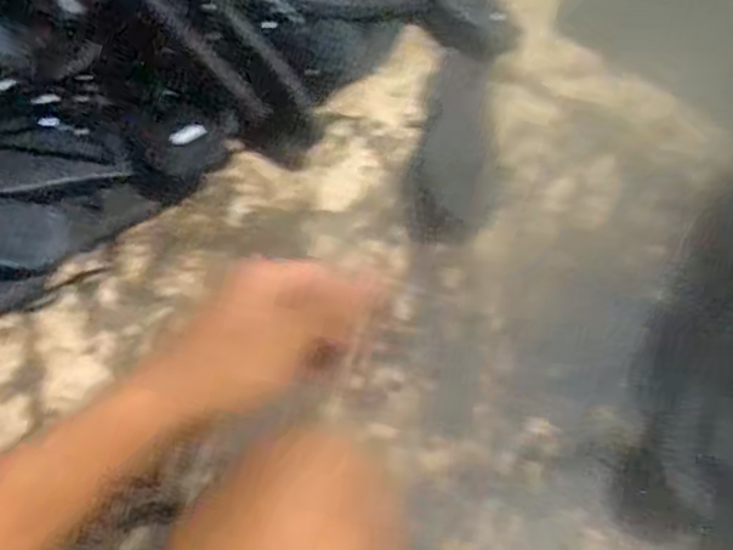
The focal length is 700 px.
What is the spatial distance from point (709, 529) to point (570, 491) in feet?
0.354

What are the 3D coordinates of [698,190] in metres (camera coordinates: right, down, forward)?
(0.334, -0.085, 0.710)

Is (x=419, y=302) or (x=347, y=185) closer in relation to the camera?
(x=419, y=302)

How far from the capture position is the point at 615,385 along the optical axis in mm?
595

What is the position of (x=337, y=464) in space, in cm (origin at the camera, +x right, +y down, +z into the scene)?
(-1.7, 11.1, 41.0)

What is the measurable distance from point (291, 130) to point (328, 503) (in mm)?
427

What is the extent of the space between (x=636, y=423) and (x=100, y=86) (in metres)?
0.563

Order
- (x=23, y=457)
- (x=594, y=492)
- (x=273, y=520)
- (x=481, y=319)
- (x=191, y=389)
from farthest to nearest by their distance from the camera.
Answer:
(x=481, y=319) > (x=594, y=492) > (x=273, y=520) > (x=191, y=389) > (x=23, y=457)

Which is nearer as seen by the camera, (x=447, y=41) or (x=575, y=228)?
(x=575, y=228)

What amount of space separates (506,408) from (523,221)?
201 mm

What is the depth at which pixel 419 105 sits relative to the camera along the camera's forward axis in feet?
2.534

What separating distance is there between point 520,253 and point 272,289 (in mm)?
380

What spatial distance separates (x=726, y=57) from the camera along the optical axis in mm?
790

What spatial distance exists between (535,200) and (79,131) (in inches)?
17.49

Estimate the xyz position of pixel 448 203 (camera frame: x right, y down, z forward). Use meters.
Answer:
(0.082, -0.072, 0.708)

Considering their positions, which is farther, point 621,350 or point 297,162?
point 297,162

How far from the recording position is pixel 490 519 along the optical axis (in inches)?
21.58

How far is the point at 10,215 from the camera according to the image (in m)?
0.623

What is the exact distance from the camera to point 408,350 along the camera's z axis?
60.8 centimetres

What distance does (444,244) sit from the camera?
0.680 metres

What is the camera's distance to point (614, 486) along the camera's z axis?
0.569 metres

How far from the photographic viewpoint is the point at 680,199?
70.6 centimetres

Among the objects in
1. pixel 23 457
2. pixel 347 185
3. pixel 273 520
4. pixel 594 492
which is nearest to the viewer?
pixel 23 457
